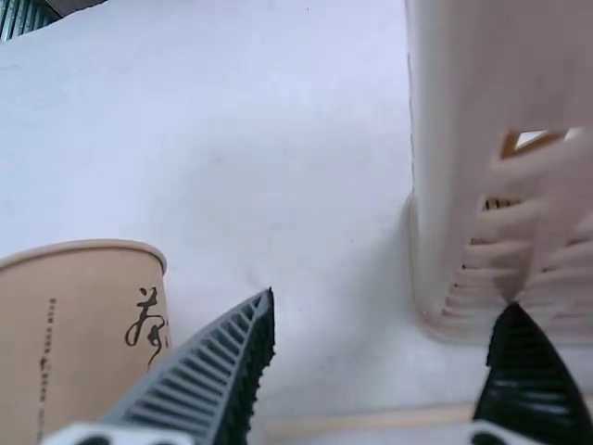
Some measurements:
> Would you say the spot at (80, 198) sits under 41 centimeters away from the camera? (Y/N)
Y
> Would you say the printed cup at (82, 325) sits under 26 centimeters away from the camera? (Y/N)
Y
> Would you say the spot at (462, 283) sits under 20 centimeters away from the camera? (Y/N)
Y
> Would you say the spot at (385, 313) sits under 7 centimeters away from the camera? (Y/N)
N
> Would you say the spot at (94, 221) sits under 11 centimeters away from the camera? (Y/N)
N
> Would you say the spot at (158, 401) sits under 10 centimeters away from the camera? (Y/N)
Y
